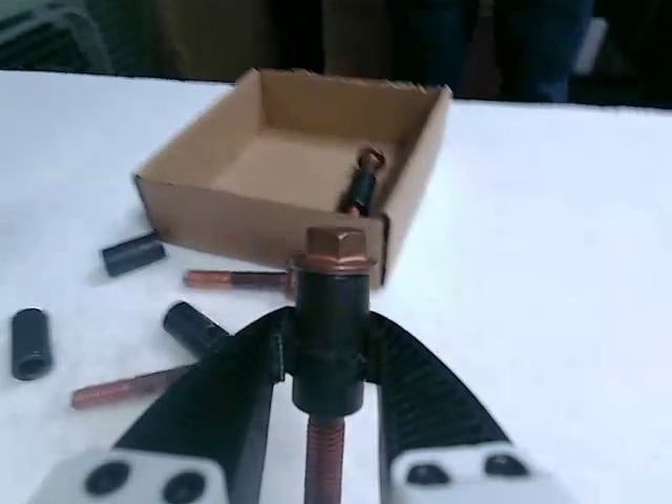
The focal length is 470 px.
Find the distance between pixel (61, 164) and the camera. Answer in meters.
Approx. 0.389 meters.
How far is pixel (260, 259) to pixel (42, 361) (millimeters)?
Approx. 121 millimeters.
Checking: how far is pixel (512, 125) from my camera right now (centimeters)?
Approx. 38.8 centimeters.
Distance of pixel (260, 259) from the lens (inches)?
Approx. 11.2 inches.
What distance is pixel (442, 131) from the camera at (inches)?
Approx. 13.2 inches.
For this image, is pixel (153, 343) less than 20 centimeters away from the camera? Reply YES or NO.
NO.
